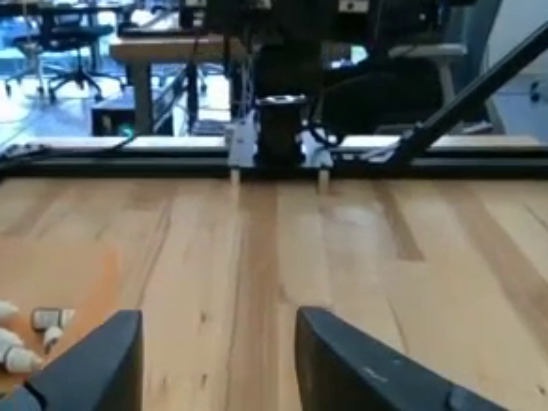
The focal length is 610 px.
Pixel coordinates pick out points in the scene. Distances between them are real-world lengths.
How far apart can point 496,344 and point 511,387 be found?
4.9 centimetres

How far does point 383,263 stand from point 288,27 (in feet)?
0.746

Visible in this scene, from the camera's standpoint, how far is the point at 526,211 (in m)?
0.693

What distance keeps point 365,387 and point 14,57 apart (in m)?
4.696

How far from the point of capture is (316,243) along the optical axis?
60.6cm

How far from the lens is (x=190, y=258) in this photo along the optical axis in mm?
567

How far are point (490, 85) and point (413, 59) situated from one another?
1282 mm

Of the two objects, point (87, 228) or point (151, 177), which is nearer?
point (87, 228)

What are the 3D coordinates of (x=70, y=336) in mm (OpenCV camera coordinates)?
(-120, 77, 341)

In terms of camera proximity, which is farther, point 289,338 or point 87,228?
point 87,228

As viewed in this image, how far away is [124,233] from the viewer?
61.7 cm

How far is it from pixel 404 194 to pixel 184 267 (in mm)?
300

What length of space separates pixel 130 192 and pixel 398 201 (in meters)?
0.308

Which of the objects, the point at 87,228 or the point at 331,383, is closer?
the point at 331,383

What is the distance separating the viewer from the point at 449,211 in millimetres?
689

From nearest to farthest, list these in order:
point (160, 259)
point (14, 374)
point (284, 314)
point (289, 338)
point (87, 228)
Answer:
1. point (14, 374)
2. point (289, 338)
3. point (284, 314)
4. point (160, 259)
5. point (87, 228)

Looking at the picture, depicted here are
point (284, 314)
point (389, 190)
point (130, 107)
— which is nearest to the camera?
point (284, 314)

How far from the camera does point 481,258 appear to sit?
0.586m

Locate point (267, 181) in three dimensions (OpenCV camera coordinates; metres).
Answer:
(-0.011, -0.030, 0.768)

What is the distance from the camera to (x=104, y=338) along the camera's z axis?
0.290 feet

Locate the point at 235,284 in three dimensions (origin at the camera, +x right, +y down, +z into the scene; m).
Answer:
(-0.035, 0.068, 0.525)

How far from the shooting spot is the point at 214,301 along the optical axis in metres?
0.500

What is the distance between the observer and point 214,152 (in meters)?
0.820
